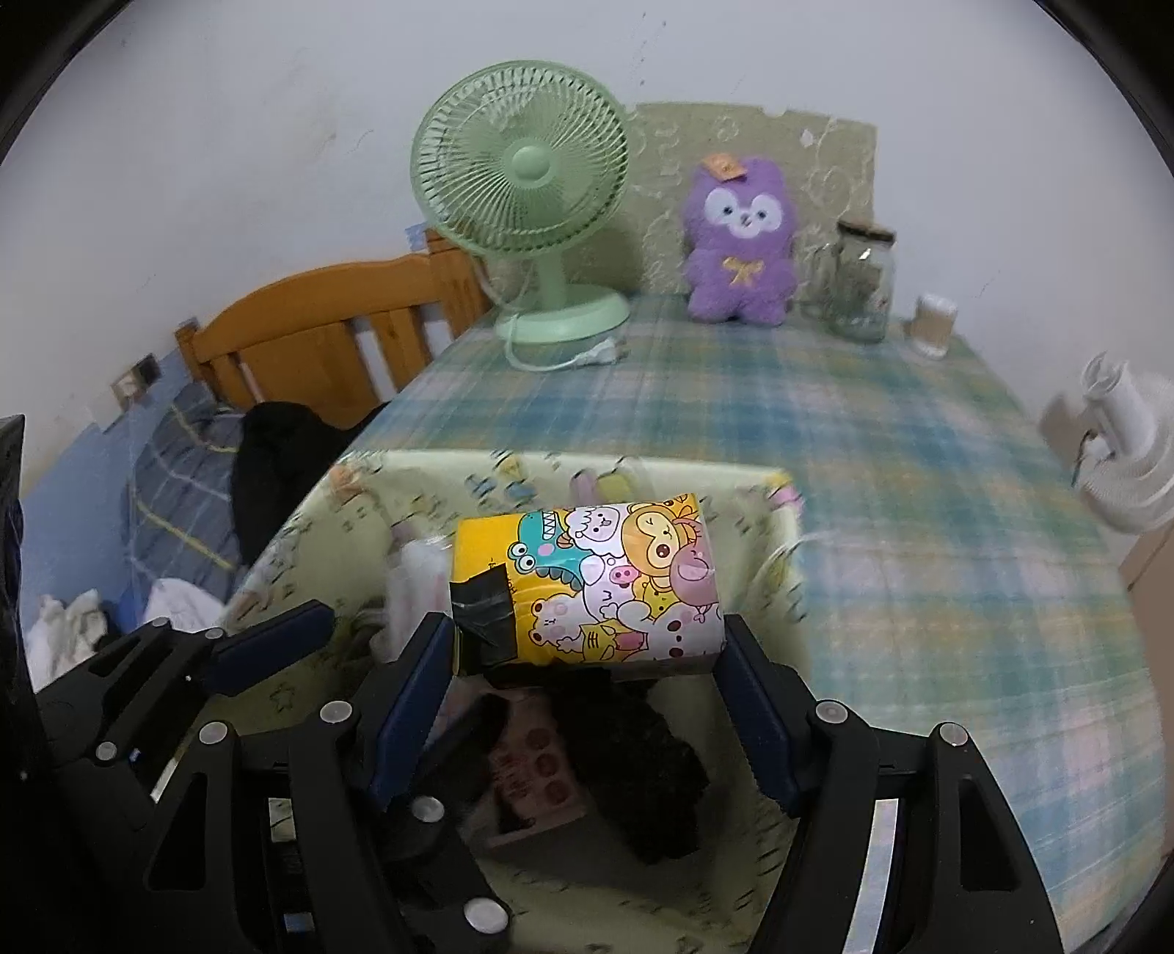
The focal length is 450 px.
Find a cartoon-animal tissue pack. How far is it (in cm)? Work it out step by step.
Position in the image: (609, 584)
Opposite edges: (453, 605), (716, 580)
Apparent size = sqrt((716 - 453)^2 + (605 - 580)^2) = 264 px
Physical size ≈ 7.2 cm
Distance from the camera = focal length * physical size / apparent size = 450 * 7.2 / 264 = 12.3 cm
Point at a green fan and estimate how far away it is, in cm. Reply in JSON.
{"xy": [519, 157], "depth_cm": 31.3}
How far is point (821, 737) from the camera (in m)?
0.067
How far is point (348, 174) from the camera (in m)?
0.511
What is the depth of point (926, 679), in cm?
17.0
